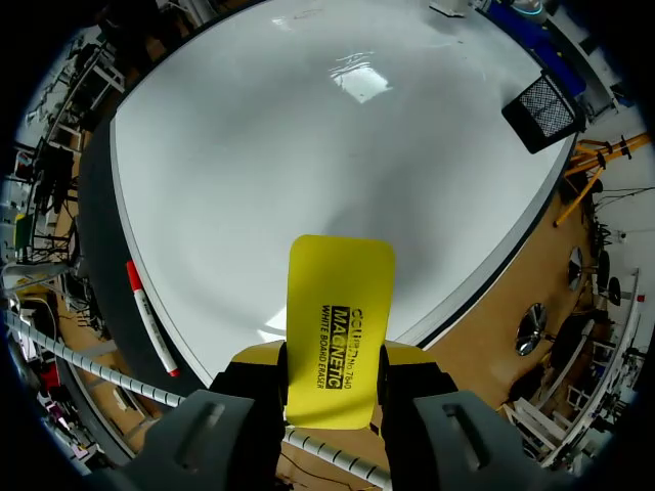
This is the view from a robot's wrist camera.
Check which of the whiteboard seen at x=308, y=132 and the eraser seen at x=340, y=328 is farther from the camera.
The whiteboard.
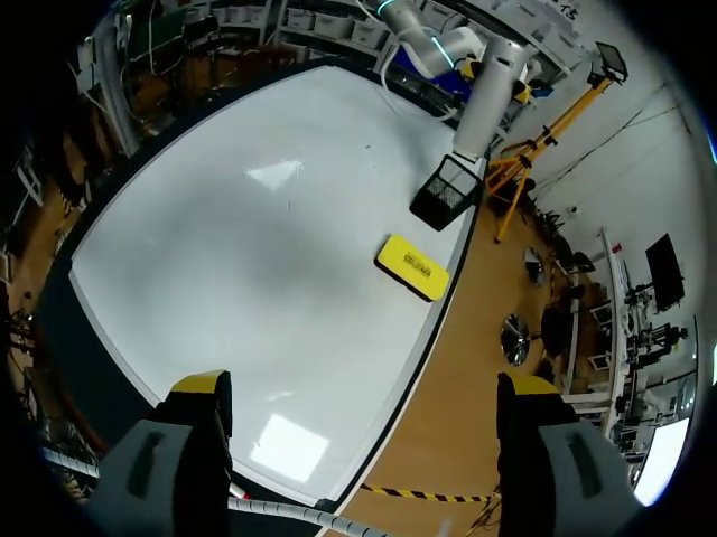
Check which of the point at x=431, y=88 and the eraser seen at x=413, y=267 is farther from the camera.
The point at x=431, y=88.
